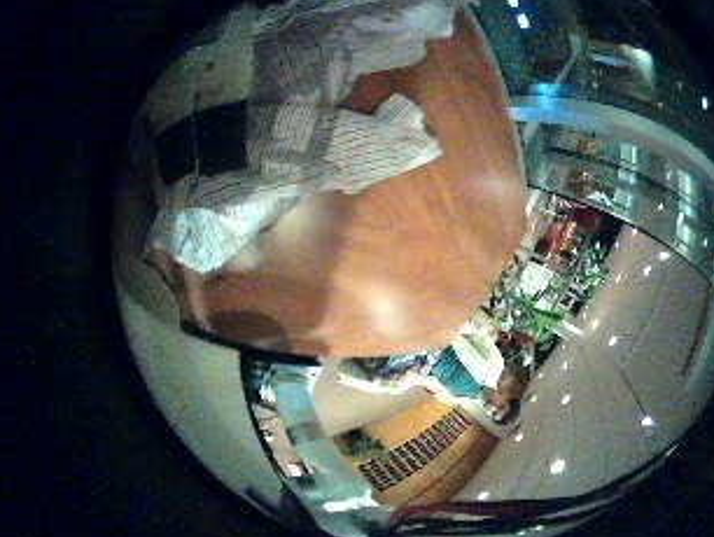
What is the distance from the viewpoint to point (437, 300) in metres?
0.40

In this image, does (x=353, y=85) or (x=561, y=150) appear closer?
(x=353, y=85)

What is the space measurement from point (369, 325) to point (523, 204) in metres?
0.57

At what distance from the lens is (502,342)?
14.451 ft

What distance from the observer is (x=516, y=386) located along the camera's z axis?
12.188 ft

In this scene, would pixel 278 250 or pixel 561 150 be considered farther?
pixel 561 150

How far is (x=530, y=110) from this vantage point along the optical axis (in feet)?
0.83

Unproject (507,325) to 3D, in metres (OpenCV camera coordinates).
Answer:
(0.835, 0.390, 0.763)

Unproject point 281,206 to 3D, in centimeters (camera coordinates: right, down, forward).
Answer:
(-7.7, -5.6, 16.9)

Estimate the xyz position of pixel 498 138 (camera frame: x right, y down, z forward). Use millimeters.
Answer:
(253, -252, 200)

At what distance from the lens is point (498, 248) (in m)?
0.41

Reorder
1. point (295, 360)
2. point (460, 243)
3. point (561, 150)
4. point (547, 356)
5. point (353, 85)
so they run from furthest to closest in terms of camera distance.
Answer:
point (547, 356), point (561, 150), point (295, 360), point (460, 243), point (353, 85)

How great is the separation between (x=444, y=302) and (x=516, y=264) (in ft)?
2.63

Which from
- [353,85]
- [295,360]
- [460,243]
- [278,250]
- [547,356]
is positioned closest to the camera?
[353,85]

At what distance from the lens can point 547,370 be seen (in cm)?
313.9

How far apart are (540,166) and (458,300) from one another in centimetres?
124.5

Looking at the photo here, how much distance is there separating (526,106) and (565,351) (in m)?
6.97

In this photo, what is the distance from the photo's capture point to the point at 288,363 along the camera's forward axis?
398 millimetres

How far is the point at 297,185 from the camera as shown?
6.20 inches

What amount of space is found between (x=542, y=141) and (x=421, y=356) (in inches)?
63.36

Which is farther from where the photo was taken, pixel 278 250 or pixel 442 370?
pixel 442 370

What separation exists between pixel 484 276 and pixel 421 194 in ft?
1.35

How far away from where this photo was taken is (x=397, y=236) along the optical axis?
0.836 feet
